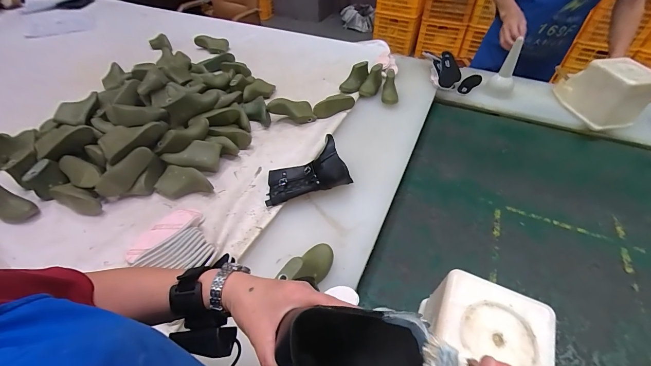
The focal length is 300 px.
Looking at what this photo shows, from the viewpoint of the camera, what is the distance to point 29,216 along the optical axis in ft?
2.256

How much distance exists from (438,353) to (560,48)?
4.996ft

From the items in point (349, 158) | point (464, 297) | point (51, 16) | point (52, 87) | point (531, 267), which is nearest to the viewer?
point (464, 297)

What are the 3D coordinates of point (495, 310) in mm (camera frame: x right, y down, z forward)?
(214, 159, 375)

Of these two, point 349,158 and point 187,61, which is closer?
point 349,158

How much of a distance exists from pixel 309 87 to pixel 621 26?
115.5cm

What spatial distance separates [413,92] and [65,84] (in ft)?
4.561

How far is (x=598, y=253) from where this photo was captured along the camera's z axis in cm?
69.4

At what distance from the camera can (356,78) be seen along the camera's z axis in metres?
1.097

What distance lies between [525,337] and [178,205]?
706mm

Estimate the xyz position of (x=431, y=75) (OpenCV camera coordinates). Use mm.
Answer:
(411, -415, 1158)

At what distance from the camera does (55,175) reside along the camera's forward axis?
729 mm

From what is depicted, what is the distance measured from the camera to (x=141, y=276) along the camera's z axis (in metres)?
0.339

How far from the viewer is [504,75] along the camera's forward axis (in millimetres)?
1067

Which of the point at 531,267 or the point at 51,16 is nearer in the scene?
the point at 531,267

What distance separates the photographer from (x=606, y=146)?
94.1 cm

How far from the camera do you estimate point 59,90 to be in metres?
1.208

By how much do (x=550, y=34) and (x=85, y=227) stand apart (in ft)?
5.442

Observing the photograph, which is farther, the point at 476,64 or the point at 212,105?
the point at 476,64

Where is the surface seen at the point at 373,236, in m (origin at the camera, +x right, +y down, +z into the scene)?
(0.107, 0.120, 0.669)

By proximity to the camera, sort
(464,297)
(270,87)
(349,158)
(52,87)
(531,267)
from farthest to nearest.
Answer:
(52,87)
(270,87)
(349,158)
(531,267)
(464,297)

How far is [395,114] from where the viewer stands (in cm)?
100.1

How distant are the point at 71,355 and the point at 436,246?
0.674 m
